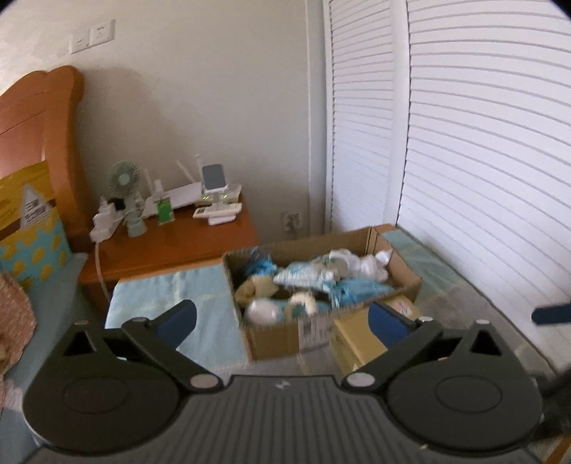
1. Could you check which is nearer to the camera, the spot at 105,211 or the spot at 467,251? Answer in a sentence.
Of the spot at 105,211 and the spot at 467,251, the camera is closer to the spot at 467,251.
2. Out of the point at 171,246 and the spot at 113,309, which one is the farther away? Answer in a sentence.
In this photo, of the point at 171,246 and the spot at 113,309, the more distant one is the point at 171,246.
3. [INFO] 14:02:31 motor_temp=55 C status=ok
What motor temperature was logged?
The logged motor temperature was 55 C.
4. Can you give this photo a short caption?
A black gripper reaches toward an open box of assorted items in a room.
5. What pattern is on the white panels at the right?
They have thin horizontal lines running across them.
6. Okay, how far behind the spot at 127,339 does the spot at 269,151 sit? Answer in a sentence.
The distance from the camera to the spot at 269,151 exceeds that to the spot at 127,339 by 848 millimeters.
7. How far from the camera would you say the open cardboard box at 282,339 is? Answer in a sentence.
Looking through the camera, the open cardboard box at 282,339 is about 268 millimeters away.
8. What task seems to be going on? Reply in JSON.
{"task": "reaching toward an open box of assorted items"}
